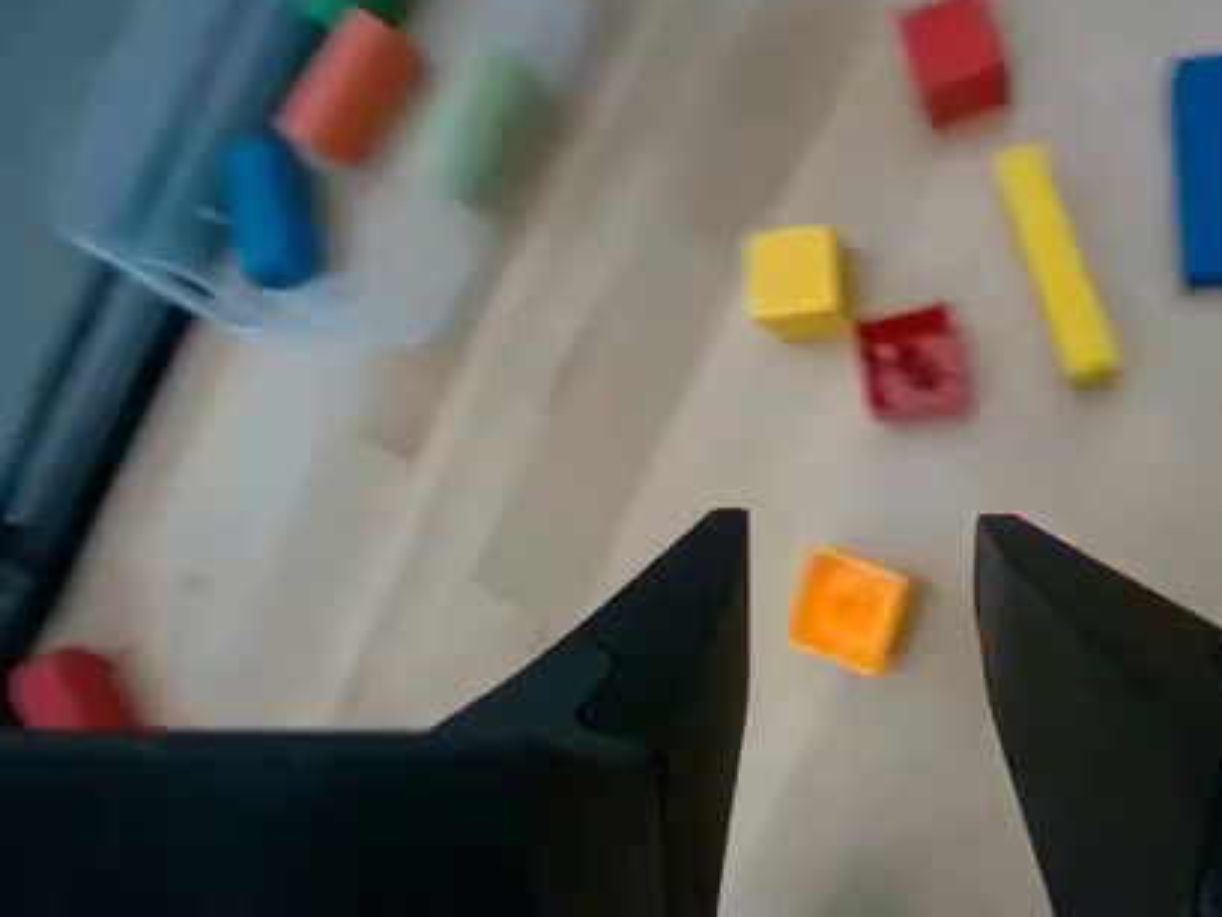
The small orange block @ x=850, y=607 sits 30.1 centimetres from the camera.
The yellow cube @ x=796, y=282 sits 31.4 centimetres from the camera.
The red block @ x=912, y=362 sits 30.8 centimetres from the camera.
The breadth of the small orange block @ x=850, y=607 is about 3.7 centimetres.
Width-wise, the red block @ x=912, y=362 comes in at 3.3 centimetres.
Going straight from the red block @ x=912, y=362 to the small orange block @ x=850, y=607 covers 7.9 centimetres.
